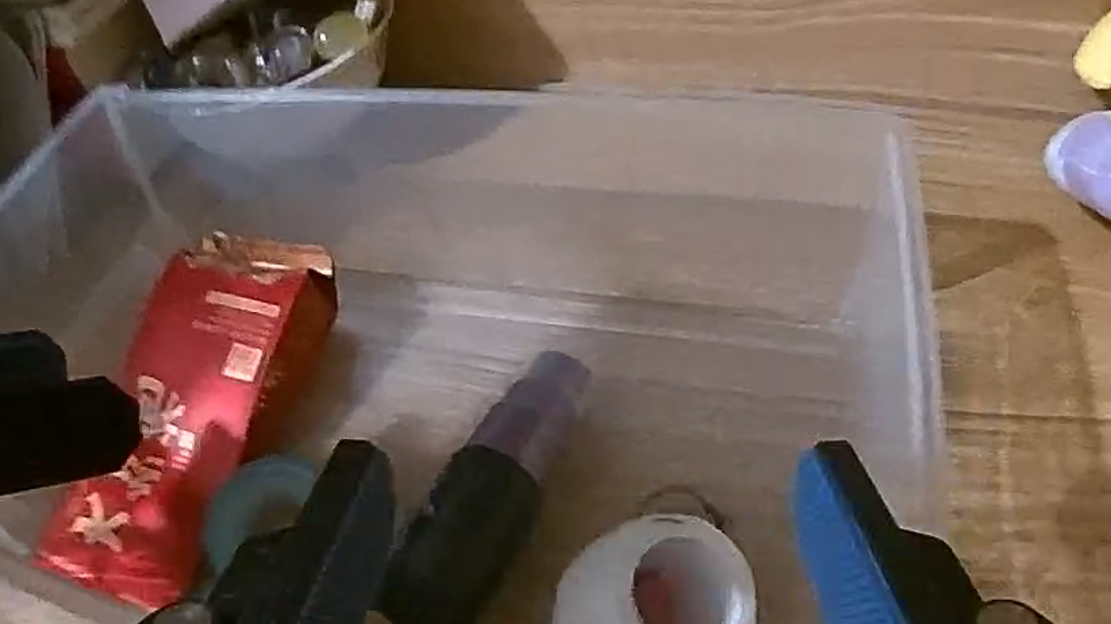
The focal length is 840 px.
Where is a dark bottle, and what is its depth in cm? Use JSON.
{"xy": [471, 530], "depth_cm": 18.1}
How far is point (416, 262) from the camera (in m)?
0.274
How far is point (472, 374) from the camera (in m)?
0.248
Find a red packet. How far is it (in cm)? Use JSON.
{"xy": [238, 316], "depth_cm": 23.4}
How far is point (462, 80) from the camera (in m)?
0.372
